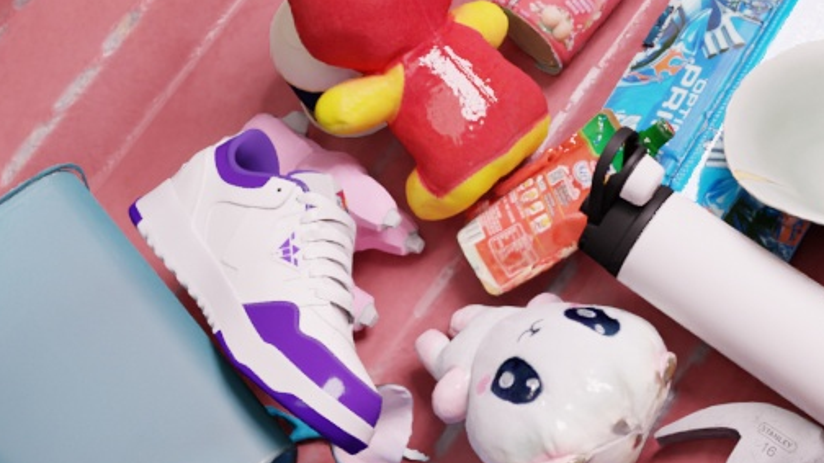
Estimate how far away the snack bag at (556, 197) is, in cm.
96.4
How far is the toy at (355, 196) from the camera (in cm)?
100.7
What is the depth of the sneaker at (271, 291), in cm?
90.4
